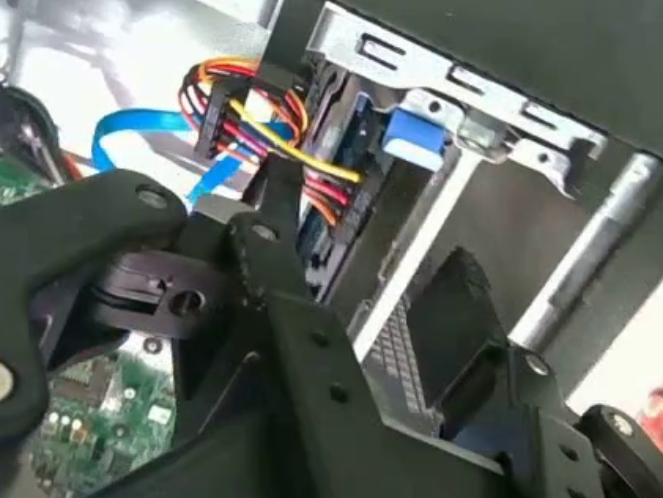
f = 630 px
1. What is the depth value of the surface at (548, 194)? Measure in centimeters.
24 centimeters
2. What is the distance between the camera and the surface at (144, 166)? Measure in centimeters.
34 centimeters
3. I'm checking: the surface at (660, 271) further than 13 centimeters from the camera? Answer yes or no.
Yes
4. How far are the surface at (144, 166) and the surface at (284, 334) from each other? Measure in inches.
11 inches
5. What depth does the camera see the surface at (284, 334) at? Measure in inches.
3 inches
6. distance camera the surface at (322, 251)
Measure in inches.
8 inches
